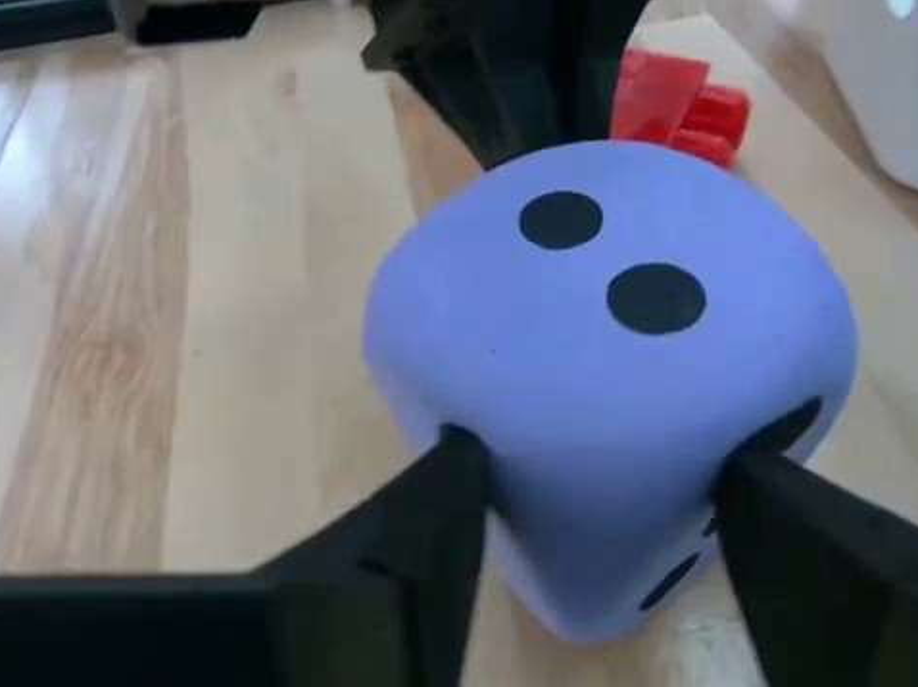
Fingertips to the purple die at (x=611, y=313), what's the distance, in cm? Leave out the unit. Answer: 2.6
